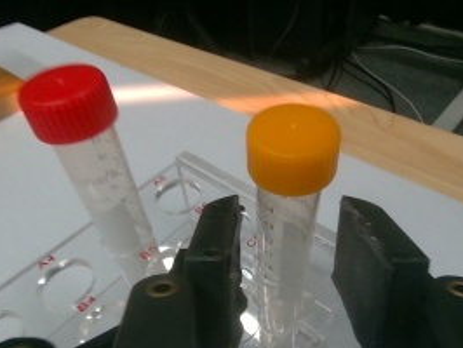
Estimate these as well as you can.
[request] How far should the jaws open to grab the orange cap (inches)?
[reply] 0.8 inches
[request] What is the true 3D distance from the orange cap seen at (291, 129) to the test tube seen at (67, 100) (inches)?
[reply] 2.0 inches
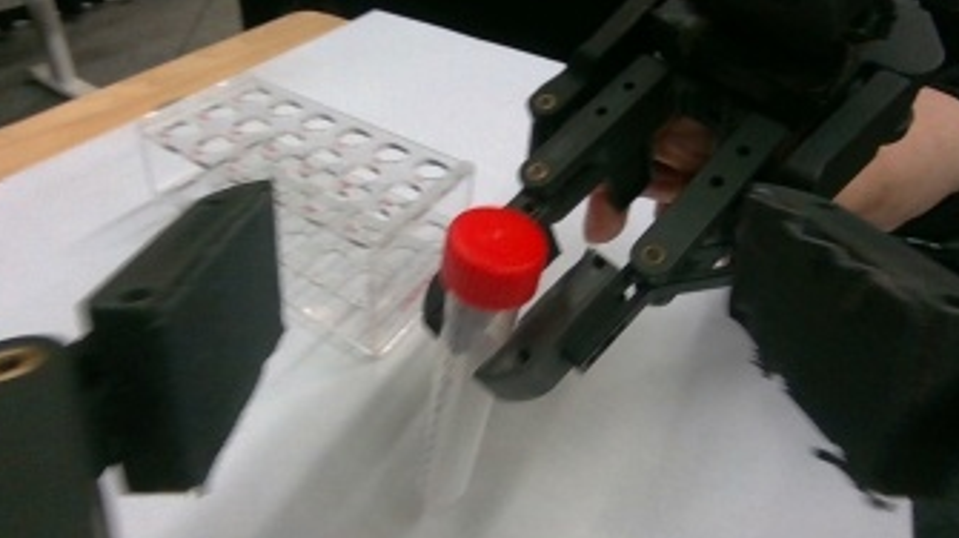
[request] How far should the jaws open to grab the red cap (inches)?
[reply] 0.8 inches
